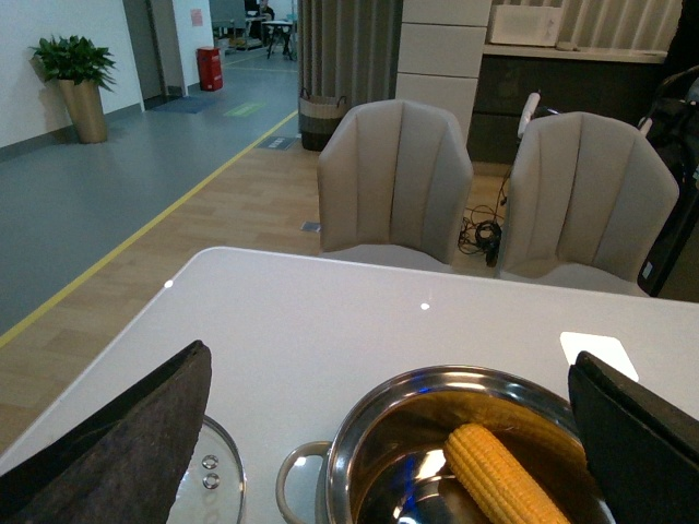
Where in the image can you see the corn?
(502, 480)
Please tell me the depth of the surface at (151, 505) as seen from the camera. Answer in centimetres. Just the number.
7.7
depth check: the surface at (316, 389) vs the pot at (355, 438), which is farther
surface at (316, 389)
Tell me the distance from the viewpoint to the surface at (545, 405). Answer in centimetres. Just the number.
37.5
